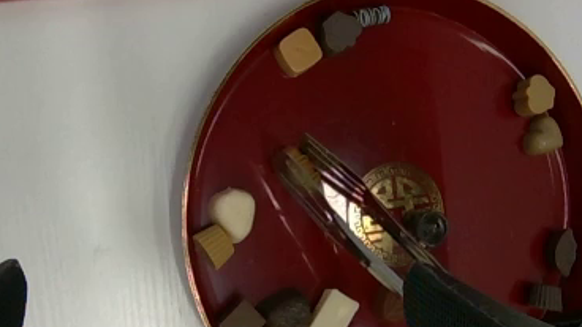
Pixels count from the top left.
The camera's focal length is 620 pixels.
[request] To move the plate at (410, 105) farther from the frame's centre, would a right or left pan of the camera help?
[reply] Left
[request] Splitting the photo down the middle, which half would be safe to throw away if the part of the plate at (410, 105) is needed, left or right?
[reply] Left
